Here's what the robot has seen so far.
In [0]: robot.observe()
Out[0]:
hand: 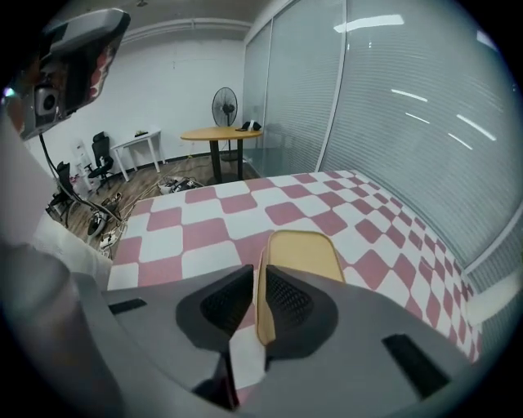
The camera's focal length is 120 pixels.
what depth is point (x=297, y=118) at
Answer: It's about 0.923 metres away.
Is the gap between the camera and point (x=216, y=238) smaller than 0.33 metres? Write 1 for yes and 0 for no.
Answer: 1
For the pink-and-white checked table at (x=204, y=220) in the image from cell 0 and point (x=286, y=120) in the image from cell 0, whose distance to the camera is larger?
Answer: Point (x=286, y=120) in the image from cell 0, I'd say.
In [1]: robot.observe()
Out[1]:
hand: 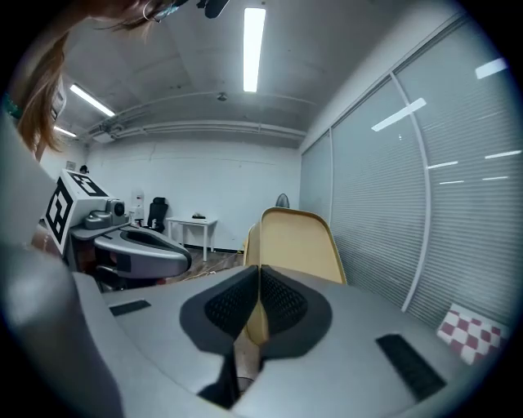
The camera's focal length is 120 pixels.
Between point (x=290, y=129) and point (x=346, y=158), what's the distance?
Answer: I get 1.508 metres.
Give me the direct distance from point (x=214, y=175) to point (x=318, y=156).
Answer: About 2.134 metres.
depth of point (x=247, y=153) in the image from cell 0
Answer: 2.381 metres or so.
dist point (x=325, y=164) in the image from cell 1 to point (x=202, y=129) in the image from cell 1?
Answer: Around 2.469 metres, point to point.
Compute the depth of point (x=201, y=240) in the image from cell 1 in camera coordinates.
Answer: That's 2.585 metres.
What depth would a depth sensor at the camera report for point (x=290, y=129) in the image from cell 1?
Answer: 2.238 metres, roughly.
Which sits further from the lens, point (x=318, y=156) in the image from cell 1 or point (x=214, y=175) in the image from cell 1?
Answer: Point (x=214, y=175) in the image from cell 1 sits farther back.
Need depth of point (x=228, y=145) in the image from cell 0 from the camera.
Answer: Estimated at 2.621 metres.
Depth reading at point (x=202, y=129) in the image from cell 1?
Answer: The camera is 2.210 metres from point (x=202, y=129) in the image from cell 1.
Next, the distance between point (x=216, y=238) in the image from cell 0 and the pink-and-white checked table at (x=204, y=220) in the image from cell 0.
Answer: Somewhere around 0.054 metres.
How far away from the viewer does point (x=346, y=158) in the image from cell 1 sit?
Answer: Maybe 1.191 metres.
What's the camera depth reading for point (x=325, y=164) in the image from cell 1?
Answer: Looks like 1.625 metres.
